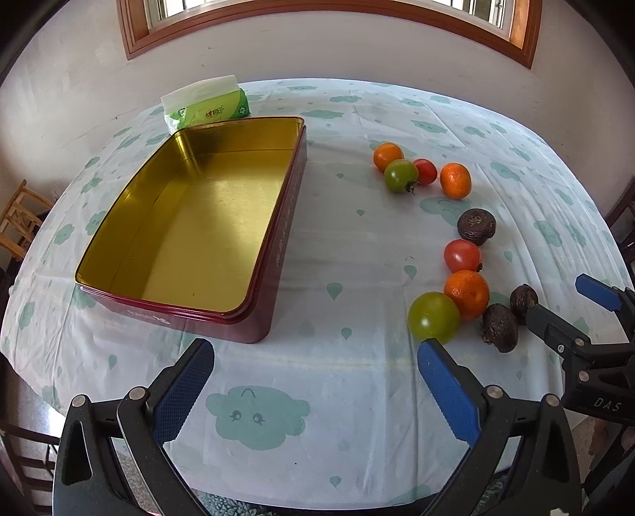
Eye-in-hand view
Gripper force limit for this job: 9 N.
How far away does the tin at 190,222 sit from the point where this was shot, in centimeters?
22.0 cm.
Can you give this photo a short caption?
Assorted small fruits and an open gold-lined box sit on a cloud-patterned tablecloth.
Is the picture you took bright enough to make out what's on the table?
Yes, the scene is well lit and the items on the table are easy to see.
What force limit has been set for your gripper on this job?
The gripper force limit is set to 9 N.
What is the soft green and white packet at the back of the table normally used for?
Holding tissues or wipes
